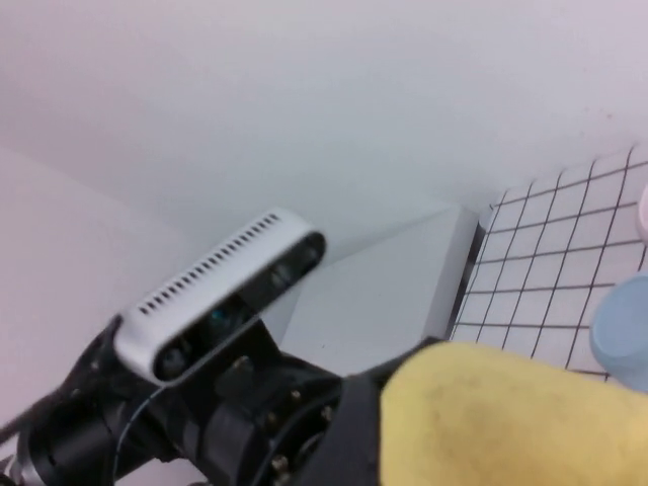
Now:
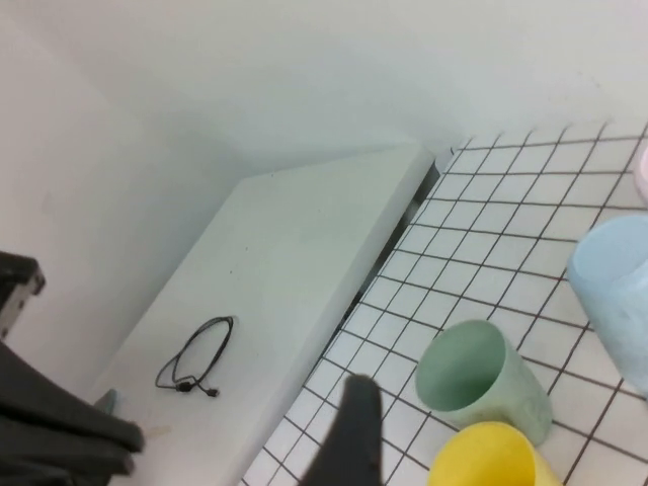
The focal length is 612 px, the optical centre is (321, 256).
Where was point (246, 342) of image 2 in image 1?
hidden
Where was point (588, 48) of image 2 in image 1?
[584, 85]
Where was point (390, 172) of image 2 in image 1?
[438, 242]
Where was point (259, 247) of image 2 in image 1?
[335, 342]
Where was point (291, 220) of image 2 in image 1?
[357, 308]
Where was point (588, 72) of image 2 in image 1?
[593, 106]
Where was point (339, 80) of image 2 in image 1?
[362, 170]
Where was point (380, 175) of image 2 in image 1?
[429, 247]
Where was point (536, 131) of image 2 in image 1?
[565, 171]
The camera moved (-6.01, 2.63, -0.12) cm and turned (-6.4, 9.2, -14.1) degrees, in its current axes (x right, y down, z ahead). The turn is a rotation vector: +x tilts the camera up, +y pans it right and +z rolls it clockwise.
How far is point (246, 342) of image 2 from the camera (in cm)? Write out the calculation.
Same point in image 1: hidden, so can't triangulate
Depth: about 86.8 cm
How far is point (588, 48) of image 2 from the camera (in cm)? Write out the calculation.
Same point in image 1: (584, 85)
Lens distortion: small
With the camera's turn undone = (584, 85) rotated by (6.4, -9.2, 14.1) degrees = (521, 79)
Disparity in x = 521 - 588 = -67 px
Pixels from centre = 521 - 321 = 200 px
Depth = (focal length * move right - pixels from centre * move ahead) / disparity = (612 * (-6.01) - 200 * (-0.12)) / (-67) = (-3678.12 - (-24)) / (-67) = -3654.12 / (-67) = 54.5 cm
